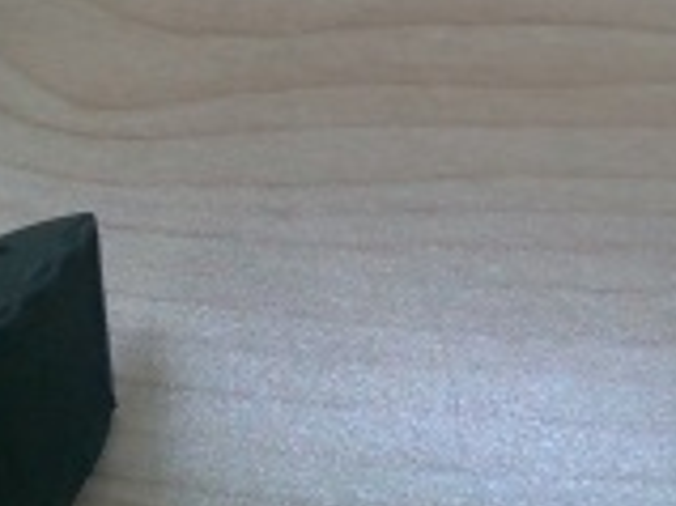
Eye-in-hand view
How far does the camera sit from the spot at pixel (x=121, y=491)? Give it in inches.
about 4 inches
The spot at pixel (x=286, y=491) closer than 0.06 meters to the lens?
no
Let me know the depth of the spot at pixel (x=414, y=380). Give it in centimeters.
about 11 centimeters
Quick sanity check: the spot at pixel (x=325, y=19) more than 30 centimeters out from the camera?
no
